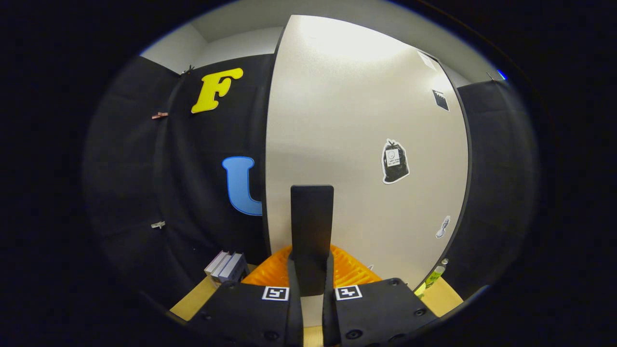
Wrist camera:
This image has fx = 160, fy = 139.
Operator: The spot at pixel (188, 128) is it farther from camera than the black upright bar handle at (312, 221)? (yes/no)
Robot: yes
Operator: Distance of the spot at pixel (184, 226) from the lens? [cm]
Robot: 60.7 cm
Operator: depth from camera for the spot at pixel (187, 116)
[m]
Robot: 0.582 m
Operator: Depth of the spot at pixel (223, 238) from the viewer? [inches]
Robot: 25.4 in
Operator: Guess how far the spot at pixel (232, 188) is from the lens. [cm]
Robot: 63.2 cm
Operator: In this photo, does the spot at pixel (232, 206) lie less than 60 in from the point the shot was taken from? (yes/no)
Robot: yes
